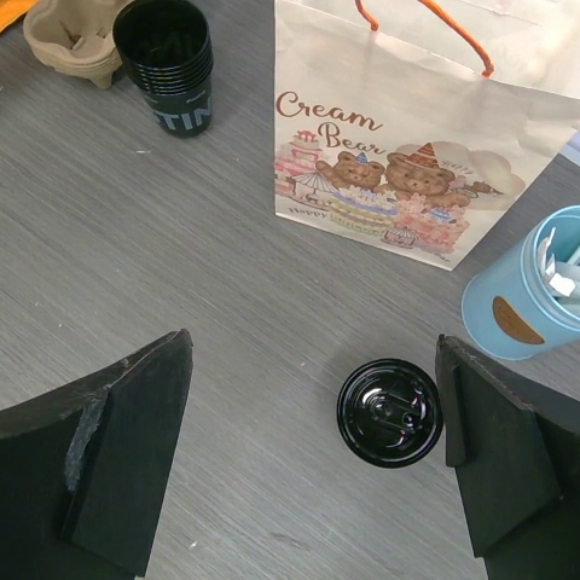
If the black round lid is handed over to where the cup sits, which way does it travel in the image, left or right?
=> right
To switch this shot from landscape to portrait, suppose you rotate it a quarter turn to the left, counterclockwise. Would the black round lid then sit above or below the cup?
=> below
